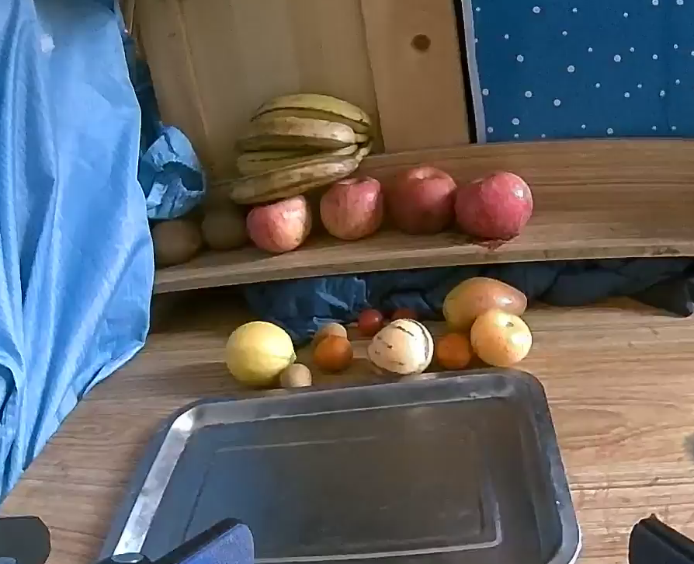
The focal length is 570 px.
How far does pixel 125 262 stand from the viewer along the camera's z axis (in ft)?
1.880

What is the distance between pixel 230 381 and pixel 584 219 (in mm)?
365

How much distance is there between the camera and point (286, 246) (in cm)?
57.7

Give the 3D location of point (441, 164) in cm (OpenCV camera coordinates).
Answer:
(9.3, -12.1, 58.3)

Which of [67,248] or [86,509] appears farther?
[67,248]

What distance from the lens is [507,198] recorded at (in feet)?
1.613

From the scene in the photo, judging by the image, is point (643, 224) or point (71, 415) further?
point (71, 415)

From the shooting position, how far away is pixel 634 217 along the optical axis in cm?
50.6

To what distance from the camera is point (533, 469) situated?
339 millimetres

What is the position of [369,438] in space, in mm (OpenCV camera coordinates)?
(16, 112, 409)

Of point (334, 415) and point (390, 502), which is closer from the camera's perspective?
point (390, 502)

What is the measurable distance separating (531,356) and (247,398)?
0.234m

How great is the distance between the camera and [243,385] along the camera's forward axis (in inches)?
20.23

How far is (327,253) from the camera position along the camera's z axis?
565mm

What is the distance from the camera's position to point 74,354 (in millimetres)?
525

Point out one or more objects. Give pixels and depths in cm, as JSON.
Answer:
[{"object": "counter", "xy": [667, 392], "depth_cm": 37.8}, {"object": "mango", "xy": [482, 299], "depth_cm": 47.5}, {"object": "yellow-orange round fruit", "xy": [501, 337], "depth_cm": 43.5}, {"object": "small brown round fruit", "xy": [295, 375], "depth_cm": 47.3}, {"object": "striped pale melon-like fruit", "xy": [402, 346], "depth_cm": 44.2}, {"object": "metal tray", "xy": [553, 470], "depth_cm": 32.3}]

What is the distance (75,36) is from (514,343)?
55.2 centimetres

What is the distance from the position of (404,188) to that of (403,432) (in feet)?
0.788
